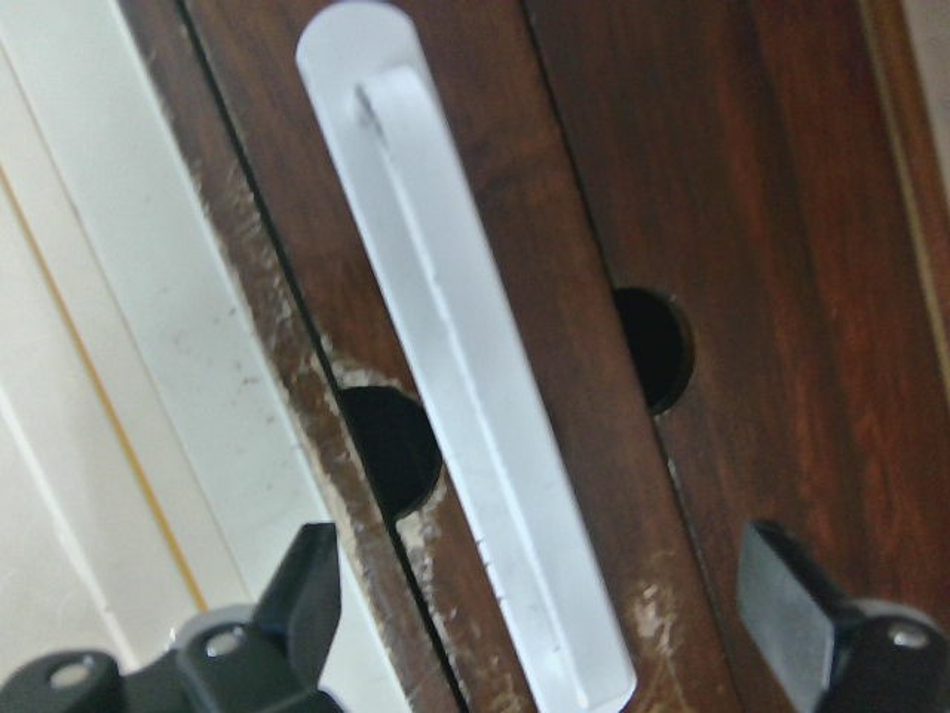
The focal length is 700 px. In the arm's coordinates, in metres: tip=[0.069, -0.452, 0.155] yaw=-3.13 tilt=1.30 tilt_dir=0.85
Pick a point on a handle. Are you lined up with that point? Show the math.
Handle: pixel (361, 63)
Spot straight below the gripper: (537, 523)
Gap right in the picture ≈ -0.103 m
Gap up in the picture ≈ 0.053 m
Picture right, in the arm's axes = (cos(yaw), sin(yaw)) = (cos(-3.13), sin(-3.13)) = (-1.000, -0.012)
Picture up, in the arm's axes = (-sin(yaw), cos(yaw)) = (0.012, -1.000)
Move = gap right * picture right + gap up * picture up = -0.103 * (-1.000, -0.012) + 0.053 * (0.012, -1.000) = (0.104, -0.052) m
Goal = tip + move = (0.069, -0.452) + (0.104, -0.052) = (0.173, -0.504) m
Distance to move = sqrt(0.104^2 + (-0.052)^2) = 0.116 m
Lined up (within 0.02 m)? 0.116 >= 0.02, so no
